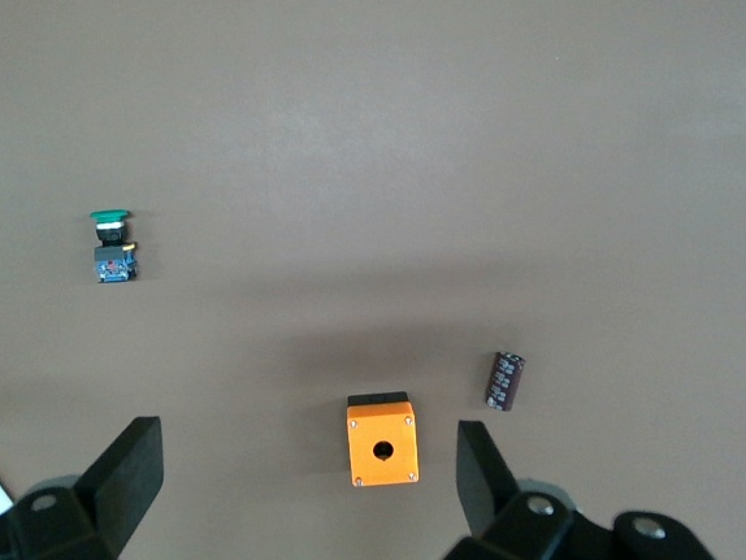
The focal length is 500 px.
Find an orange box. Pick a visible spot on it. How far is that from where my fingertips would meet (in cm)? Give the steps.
Where the fingertips would meet: at (314, 433), depth ≈ 16.4 cm
Orange box: at (380, 417), depth ≈ 53.8 cm
Forward = object depth - fingertip depth = 53.8 - 16.4 = 37.4 cm
Right of the fingertips ≈ 4.6 cm
Down from the fingertips ≈ 12.0 cm
Total distance = √(forward² + right² + down²) = √(37.4² + 4.6² + 12.0²) = 39.5 cm
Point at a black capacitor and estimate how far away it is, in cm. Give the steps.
Location: (507, 368)
Edge pixels: (495, 408), (512, 353)
Size in pixels = √((512 - 495)² + (408 - 353)²) = 58 px
True size ≈ 6.6 cm
Depth = focal length · true size / size in pixels = 500 · 6.6 / 58 = 56.9 cm
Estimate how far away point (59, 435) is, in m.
0.597
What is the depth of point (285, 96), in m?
0.557
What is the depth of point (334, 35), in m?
0.550
